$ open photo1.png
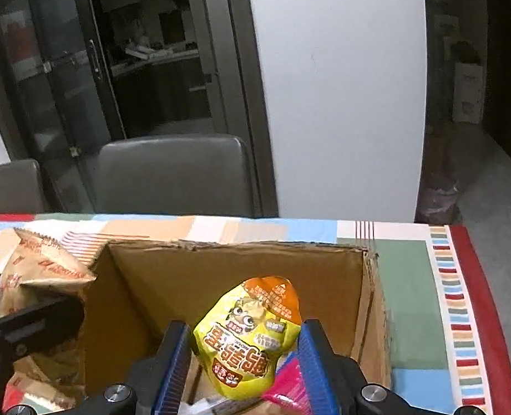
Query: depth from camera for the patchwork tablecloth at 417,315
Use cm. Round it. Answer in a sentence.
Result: I'd say 35 cm.
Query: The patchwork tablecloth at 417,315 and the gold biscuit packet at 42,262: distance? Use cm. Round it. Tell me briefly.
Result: Roughly 38 cm.
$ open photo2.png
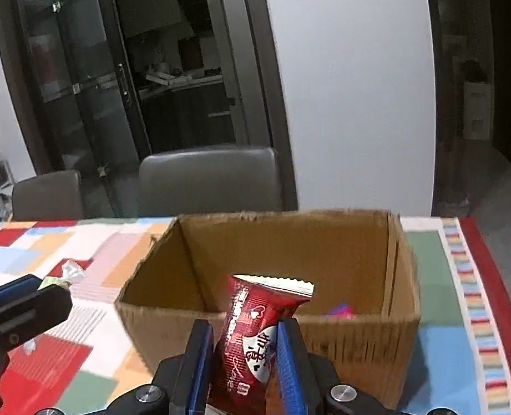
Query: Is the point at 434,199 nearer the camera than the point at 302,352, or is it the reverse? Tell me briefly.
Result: The point at 302,352.
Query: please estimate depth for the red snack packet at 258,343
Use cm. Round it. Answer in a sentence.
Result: It's roughly 11 cm from the lens.
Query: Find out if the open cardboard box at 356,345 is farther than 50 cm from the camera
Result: no
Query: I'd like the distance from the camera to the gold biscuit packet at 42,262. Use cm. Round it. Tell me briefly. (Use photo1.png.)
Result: 14 cm, roughly.
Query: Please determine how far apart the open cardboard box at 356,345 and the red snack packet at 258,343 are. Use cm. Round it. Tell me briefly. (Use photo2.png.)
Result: About 12 cm.
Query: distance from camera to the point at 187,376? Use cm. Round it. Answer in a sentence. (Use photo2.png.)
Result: The camera is 8 cm from the point at 187,376.
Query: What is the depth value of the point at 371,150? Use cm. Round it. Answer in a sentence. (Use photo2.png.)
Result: It's 130 cm away.
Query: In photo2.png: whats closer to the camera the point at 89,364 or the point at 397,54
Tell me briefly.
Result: The point at 89,364, it seems.
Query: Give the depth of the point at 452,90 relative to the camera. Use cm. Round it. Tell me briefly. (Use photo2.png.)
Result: 276 cm or so.
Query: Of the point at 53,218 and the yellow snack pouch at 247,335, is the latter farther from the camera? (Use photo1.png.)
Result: no
